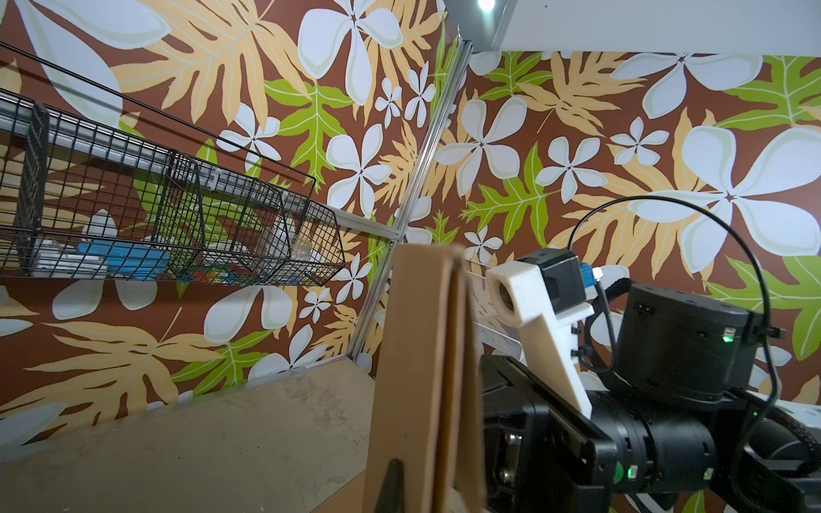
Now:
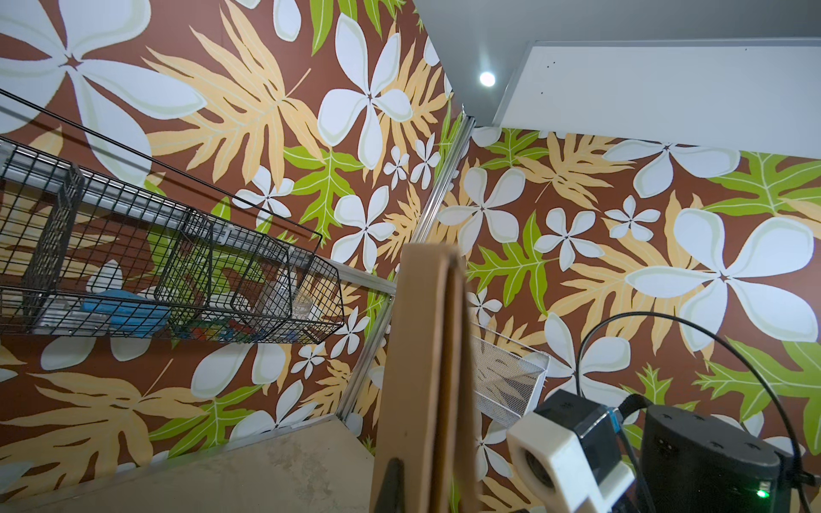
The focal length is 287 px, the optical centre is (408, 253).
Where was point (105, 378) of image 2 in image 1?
[120, 326]
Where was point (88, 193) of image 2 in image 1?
[59, 135]
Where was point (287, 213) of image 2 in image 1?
[277, 156]
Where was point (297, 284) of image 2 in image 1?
[295, 230]
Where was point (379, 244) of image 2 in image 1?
[376, 188]
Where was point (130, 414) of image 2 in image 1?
[150, 359]
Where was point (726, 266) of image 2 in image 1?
[734, 185]
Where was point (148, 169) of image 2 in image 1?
[120, 109]
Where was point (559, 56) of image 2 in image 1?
out of view
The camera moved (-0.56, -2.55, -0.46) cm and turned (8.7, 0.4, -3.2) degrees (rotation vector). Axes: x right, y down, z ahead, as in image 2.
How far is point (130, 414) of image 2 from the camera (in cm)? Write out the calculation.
Same point in image 1: (150, 359)
Lens distortion: small, but non-square pixels can throw off triangulation
Estimated depth ≈ 43.0 cm
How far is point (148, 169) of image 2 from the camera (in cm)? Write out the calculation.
Same point in image 1: (120, 109)
Lens distortion: small, but non-square pixels can throw off triangulation
Estimated depth ≈ 35.3 cm
